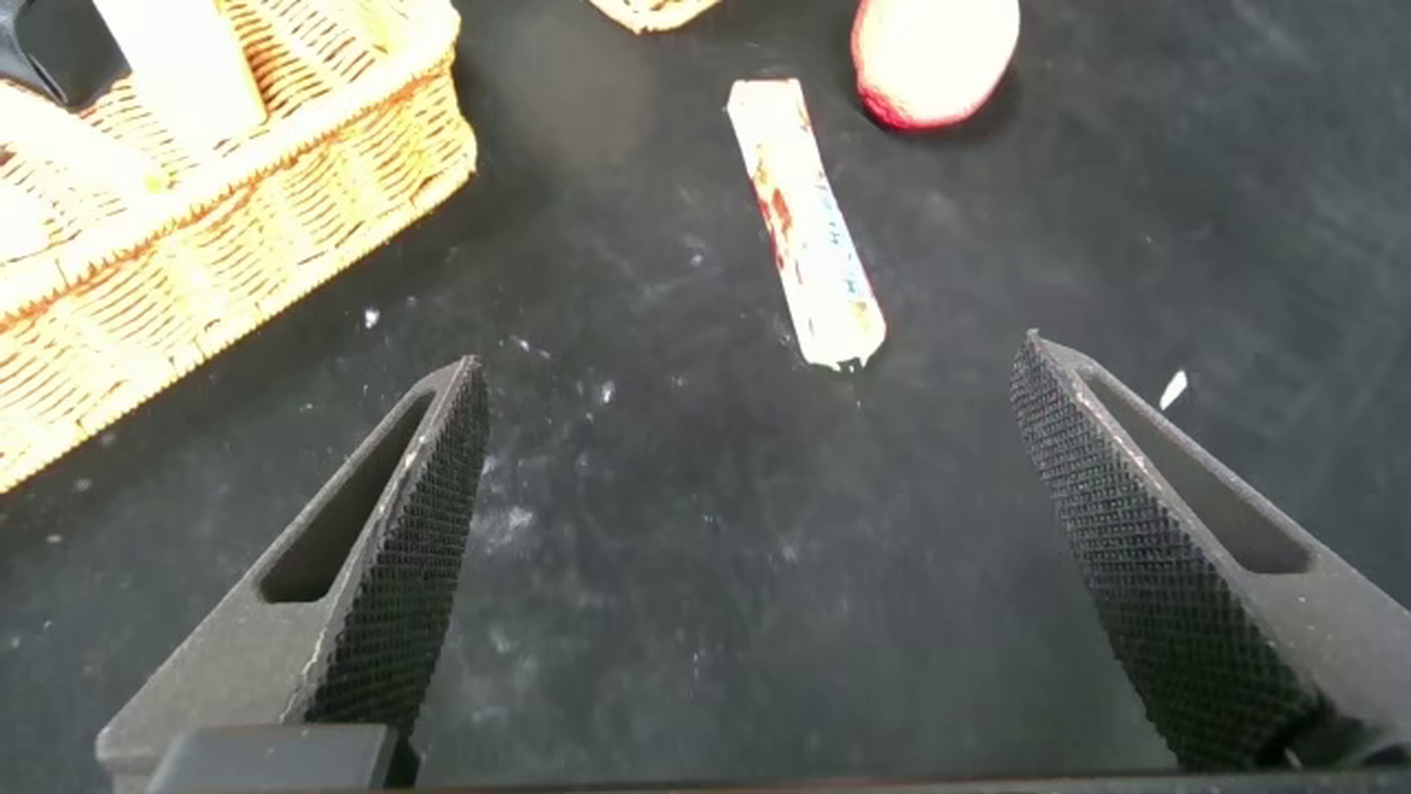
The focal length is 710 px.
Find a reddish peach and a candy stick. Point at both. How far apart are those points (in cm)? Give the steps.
Reddish peach: pixel (935, 54), depth ~ 28.6 cm
Candy stick: pixel (808, 221), depth ~ 27.9 cm
Difference across the image ~ 8.7 cm
Depth difference = 28.6 - 27.9 = 0.7 cm
Distance = sqrt(difference across the image**2 + depth difference**2) = sqrt(8.7**2 + 0.7**2) = 8.7 cm
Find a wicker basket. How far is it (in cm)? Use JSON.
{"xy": [243, 210], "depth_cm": 21.8}
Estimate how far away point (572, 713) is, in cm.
22.2
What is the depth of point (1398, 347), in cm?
31.7
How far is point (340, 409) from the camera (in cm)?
24.9
